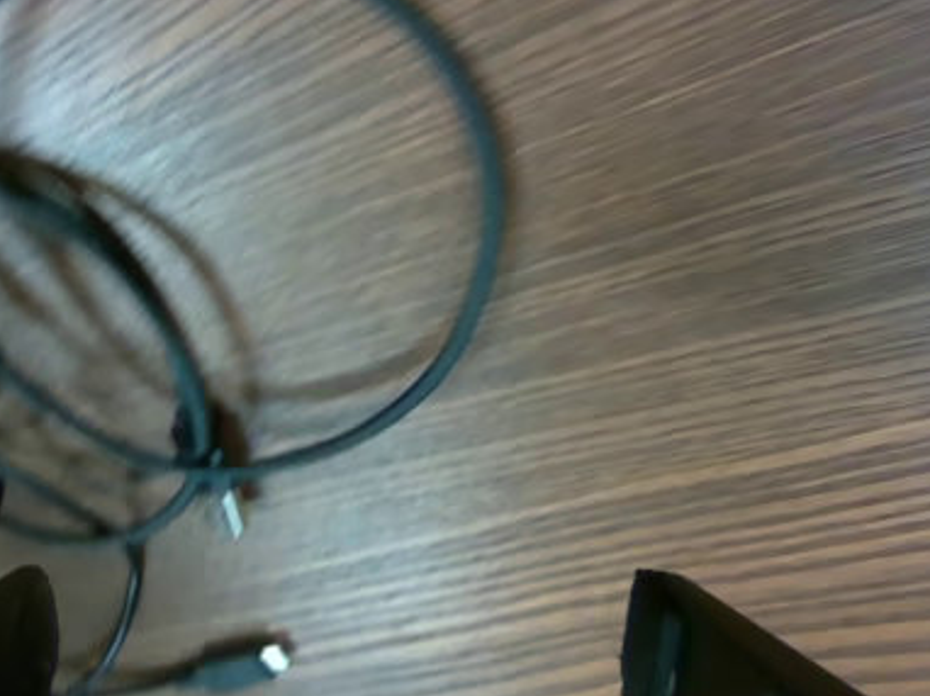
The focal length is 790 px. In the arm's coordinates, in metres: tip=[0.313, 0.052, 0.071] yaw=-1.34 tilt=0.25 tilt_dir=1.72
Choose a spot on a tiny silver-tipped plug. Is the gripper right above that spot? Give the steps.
Tiny silver-tipped plug: at (244, 663)
Where the gripper would land: (448, 337)
Error right in the image ≈ -0.053 m
Error up in the image ≈ -0.111 m
Image right, in the arm's axes = (cos(yaw), sin(yaw)) = (cos(-1.34), sin(-1.34)) = (0.229, -0.973)
Image up, in the arm's axes = (-sin(yaw), cos(yaw)) = (0.973, 0.229)
Move = error right × image right + error up × image up = -0.053 × (0.229, -0.973) + (-0.111) × (0.973, 0.229) = (-0.120, 0.026) m
Goal = tip + move = (0.313, 0.052) + (-0.120, 0.026) = (0.193, 0.078) m
Distance to move = √((-0.120)² + 0.026²) = 0.123 m
Lined up (within 0.02 m)? 0.123 ≥ 0.02, so no
